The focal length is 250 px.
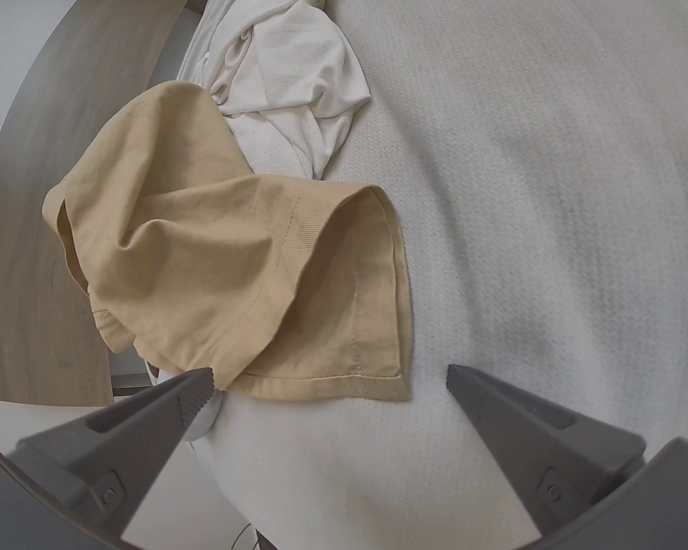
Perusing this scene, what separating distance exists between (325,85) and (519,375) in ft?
0.489

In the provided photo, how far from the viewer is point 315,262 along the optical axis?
4.35 inches

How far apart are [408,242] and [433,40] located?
97 millimetres

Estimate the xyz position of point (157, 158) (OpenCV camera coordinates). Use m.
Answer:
(-0.102, -0.061, 0.107)

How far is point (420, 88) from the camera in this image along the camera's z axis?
0.091 metres

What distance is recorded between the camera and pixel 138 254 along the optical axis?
95 mm

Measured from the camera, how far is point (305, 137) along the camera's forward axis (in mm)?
122

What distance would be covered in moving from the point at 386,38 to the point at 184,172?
0.132 m

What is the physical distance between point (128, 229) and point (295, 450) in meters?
0.158

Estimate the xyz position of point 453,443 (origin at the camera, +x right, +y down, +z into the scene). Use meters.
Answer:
(0.042, 0.065, 0.084)

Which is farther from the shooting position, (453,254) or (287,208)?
(287,208)

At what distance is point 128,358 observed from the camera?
542 millimetres

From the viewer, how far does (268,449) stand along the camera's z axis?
0.162m

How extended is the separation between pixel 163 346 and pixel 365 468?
0.120 m

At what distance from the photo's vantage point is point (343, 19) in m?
0.115

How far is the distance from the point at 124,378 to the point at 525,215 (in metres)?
0.856

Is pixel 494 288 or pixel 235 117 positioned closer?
pixel 494 288

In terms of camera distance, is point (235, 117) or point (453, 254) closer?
point (453, 254)

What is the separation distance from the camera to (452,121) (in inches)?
3.32

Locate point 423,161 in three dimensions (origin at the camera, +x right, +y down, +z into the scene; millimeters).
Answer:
(33, -46, 95)

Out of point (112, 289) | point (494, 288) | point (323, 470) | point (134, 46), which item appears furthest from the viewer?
point (134, 46)

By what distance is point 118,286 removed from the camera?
10.0cm

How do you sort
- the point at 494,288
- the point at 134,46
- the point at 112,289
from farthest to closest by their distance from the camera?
1. the point at 134,46
2. the point at 112,289
3. the point at 494,288
